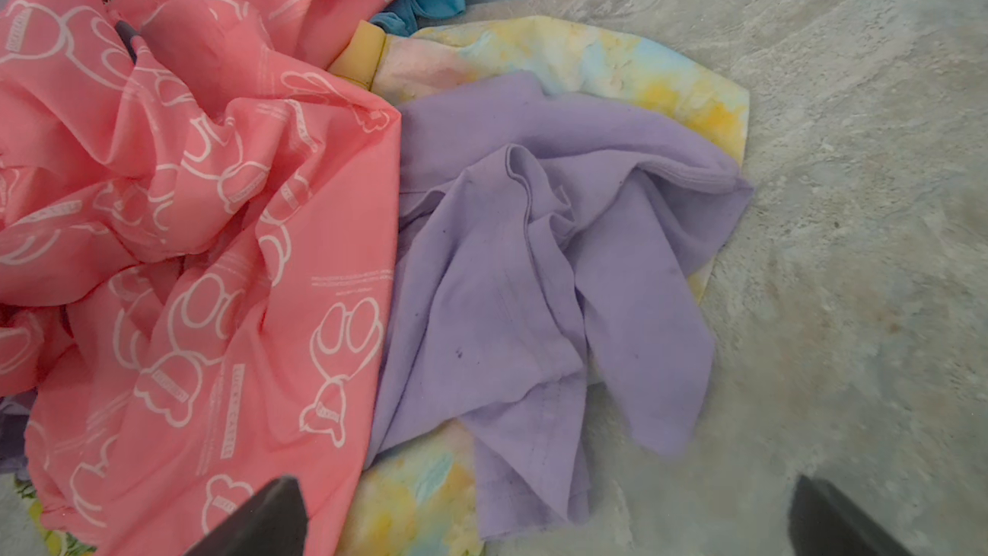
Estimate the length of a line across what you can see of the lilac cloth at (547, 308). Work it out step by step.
Real size ≈ 14.8 cm
Edge pixels: (394, 294), (704, 323)
Size in the image = sqrt((704 - 394)^2 + (323 - 294)^2) = 311 px
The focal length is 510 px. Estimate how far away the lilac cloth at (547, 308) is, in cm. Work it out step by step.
Depth = focal length * real size / size in the image = 510 * 14.8 / 311 = 24.3 cm
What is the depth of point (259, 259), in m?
0.277
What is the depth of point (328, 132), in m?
0.281
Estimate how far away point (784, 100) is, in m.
0.291
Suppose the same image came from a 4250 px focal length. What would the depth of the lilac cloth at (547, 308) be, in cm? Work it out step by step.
Depth = focal length * real size / size in the image = 4250 * 14.8 / 311 = 202.3 cm
